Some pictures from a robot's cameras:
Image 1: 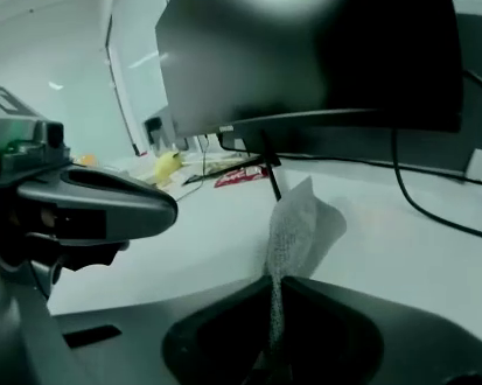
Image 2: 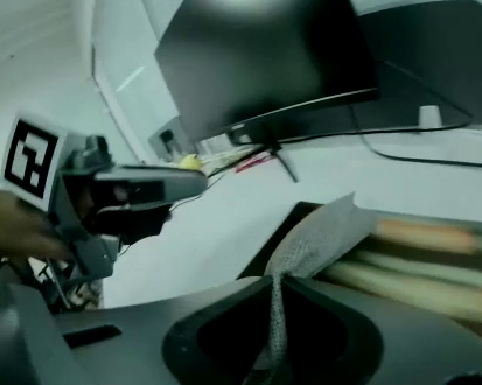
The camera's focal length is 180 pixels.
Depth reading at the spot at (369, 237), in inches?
Its depth is about 5.5 inches.

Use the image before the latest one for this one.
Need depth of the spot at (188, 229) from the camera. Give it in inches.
It's about 10.3 inches away.

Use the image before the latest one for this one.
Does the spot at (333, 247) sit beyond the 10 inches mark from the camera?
no

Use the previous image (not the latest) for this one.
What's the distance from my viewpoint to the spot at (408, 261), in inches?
The spot at (408, 261) sits about 4.1 inches away.

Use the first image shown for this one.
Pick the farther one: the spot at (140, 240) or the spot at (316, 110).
The spot at (140, 240) is farther.

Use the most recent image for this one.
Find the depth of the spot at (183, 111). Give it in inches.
I'd say 22.7 inches.

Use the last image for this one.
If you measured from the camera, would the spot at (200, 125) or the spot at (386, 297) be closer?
The closer one is the spot at (386, 297).

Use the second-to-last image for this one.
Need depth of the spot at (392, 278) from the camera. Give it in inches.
Depth: 4.0 inches.

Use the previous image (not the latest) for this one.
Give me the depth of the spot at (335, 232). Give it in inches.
About 6.4 inches.

